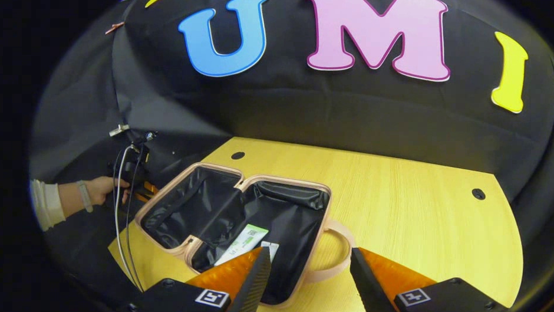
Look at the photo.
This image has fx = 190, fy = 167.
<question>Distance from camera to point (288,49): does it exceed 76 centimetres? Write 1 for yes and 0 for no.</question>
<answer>0</answer>
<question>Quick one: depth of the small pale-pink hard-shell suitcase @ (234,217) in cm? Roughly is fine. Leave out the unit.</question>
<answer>41</answer>
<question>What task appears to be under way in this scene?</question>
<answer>Apparently packing or unpacking a small suitcase.</answer>
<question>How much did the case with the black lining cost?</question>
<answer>The photo does not show its price.</answer>
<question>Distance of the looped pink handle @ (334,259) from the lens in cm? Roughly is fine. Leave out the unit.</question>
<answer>31</answer>
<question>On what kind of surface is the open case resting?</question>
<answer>A light wood-grain tabletop.</answer>
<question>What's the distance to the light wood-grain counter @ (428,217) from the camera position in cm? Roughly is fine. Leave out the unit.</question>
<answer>33</answer>
